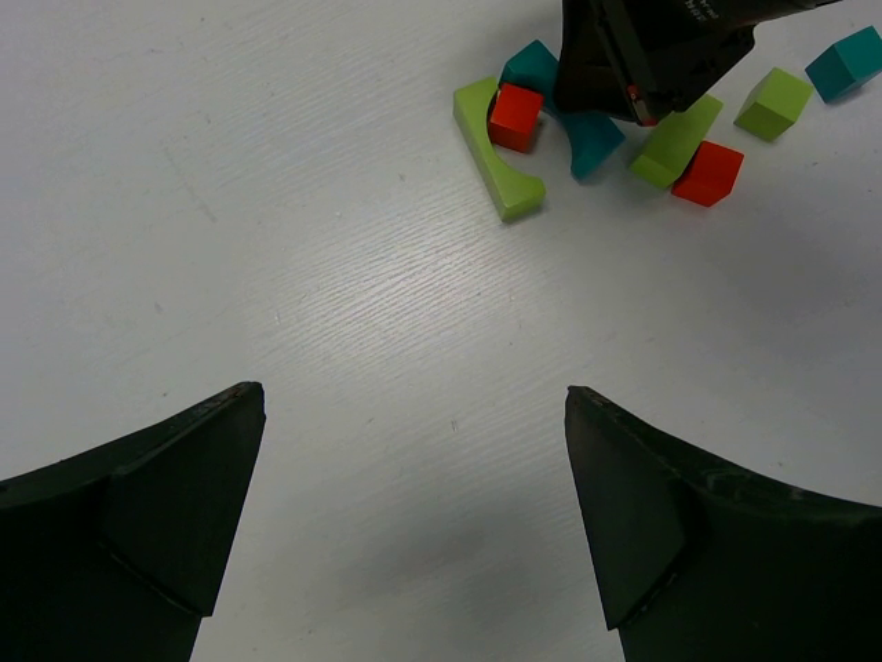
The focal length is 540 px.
- lateral gap from the gripper to the teal arch block at (596, 137): right: 3.8 inches
- closest to claw, the lime-green block at (516, 192) or the red cube at (518, 104): the lime-green block
- forward gap from the jaw tips along the gripper's pointing direction to the teal arch block at (596, 137): 7.7 inches
